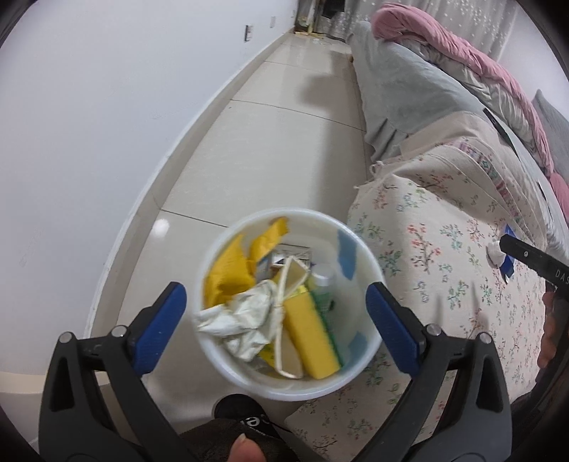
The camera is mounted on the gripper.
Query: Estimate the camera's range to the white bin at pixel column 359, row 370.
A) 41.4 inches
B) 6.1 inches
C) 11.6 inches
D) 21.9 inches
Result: B
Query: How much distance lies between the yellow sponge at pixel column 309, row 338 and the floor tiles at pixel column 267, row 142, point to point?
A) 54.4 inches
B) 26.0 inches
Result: B
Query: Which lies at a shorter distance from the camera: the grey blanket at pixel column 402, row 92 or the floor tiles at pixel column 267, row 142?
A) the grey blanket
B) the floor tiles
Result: A
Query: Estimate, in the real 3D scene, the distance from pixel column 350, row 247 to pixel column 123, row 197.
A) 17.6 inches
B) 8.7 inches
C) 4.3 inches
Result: A
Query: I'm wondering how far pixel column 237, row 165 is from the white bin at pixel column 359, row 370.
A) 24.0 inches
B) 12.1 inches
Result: A
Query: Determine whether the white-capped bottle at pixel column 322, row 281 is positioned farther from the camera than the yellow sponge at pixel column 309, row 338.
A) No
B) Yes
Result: B
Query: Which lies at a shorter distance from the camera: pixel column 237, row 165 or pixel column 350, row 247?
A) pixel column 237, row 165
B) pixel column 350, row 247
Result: B
